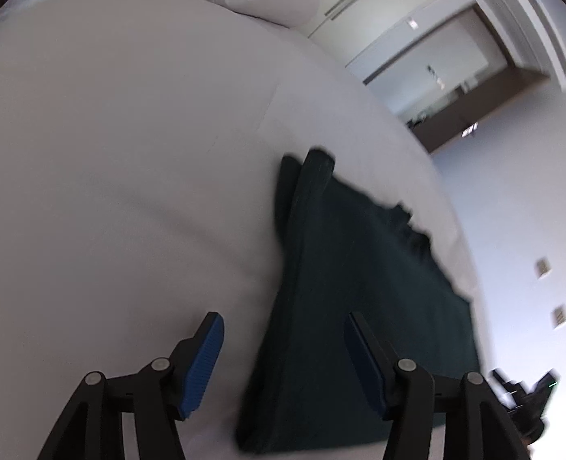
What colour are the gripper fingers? Black
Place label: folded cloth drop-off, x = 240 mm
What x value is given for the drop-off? 240 mm
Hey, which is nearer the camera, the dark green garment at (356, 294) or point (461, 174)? the dark green garment at (356, 294)
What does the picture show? A dark folded cloth lies on a large pale surface, with black robot grippers in the foreground and part of a room behind.
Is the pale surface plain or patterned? The pale surface looks plain, with no visible pattern.
